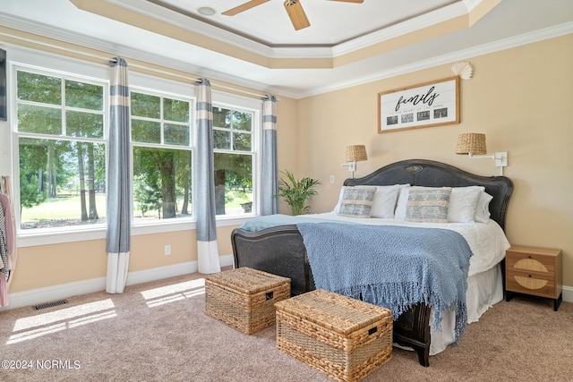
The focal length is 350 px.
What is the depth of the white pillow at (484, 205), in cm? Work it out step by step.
Edge pixels: (484, 191), (479, 222)
Physical span ≈ 32.6 cm
Span in pixels = √((484 - 479)² + (222 - 191)²) = 31 px
Depth = focal length × physical span / span in pixels = 350 × 32.6 / 31 = 368.1 cm
